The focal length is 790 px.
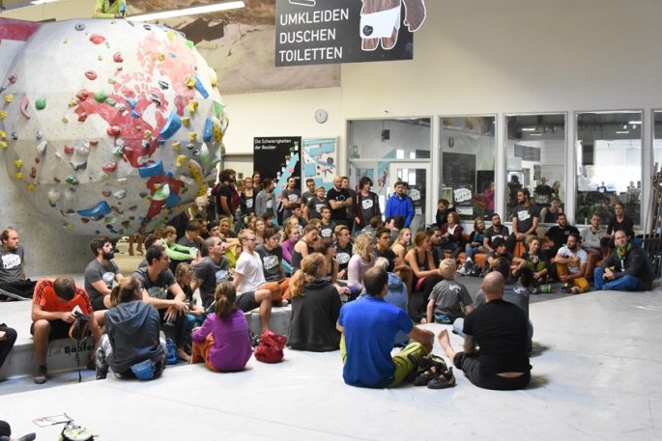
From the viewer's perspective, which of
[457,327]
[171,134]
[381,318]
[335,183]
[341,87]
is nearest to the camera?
[381,318]

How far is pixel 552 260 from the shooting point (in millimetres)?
12701

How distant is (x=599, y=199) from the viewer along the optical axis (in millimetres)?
15466

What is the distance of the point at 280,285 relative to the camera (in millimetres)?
8869

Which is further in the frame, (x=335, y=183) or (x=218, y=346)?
(x=335, y=183)

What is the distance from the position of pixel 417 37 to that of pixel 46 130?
9.32 metres

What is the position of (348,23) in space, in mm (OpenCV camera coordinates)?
(258, -2931, 11548)

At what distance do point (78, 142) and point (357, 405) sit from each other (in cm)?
580

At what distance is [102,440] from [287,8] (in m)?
8.54

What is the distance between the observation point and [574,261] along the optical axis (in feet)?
40.7

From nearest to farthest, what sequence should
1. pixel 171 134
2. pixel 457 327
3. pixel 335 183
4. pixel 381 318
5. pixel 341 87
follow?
1. pixel 381 318
2. pixel 457 327
3. pixel 171 134
4. pixel 335 183
5. pixel 341 87

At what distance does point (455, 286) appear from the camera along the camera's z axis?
9235 millimetres

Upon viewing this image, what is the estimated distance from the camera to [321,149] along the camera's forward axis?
18.1 meters

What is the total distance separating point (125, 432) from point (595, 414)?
10.7 feet

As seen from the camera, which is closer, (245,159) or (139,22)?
(139,22)

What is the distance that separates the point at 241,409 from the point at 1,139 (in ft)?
21.0

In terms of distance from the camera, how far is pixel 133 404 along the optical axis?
19.0 ft

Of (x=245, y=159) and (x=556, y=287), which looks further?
(x=245, y=159)

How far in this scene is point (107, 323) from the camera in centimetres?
666

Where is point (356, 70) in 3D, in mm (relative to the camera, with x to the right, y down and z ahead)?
(568, -3395, 17659)

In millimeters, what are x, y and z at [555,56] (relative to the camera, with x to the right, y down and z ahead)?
(4449, -3265, 15557)

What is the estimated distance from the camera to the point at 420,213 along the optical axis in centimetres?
1715

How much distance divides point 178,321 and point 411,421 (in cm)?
295
